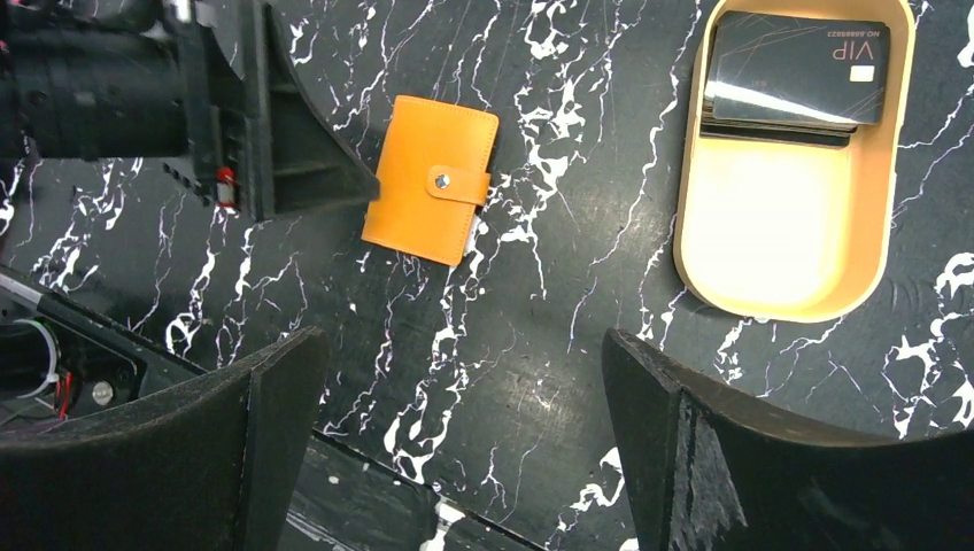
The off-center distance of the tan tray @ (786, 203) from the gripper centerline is 0.193 m right.
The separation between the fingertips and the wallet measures 0.202 m.
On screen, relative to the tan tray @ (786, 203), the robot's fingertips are lower.
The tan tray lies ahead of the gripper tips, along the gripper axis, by 0.146 m.
